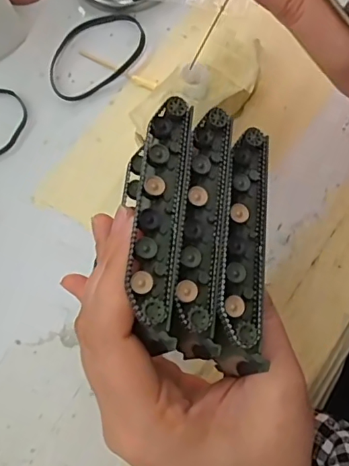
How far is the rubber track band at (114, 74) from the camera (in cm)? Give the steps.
Edge pixels: (50, 84), (141, 24)
Real size ≈ 7.0 cm
Apparent size = sqrt((141 - 50)^2 + (84 - 24)^2) = 109 px
Focal length ≈ 500 px
Depth = focal length * real size / apparent size = 500 * 7.0 / 109 = 32.1 cm
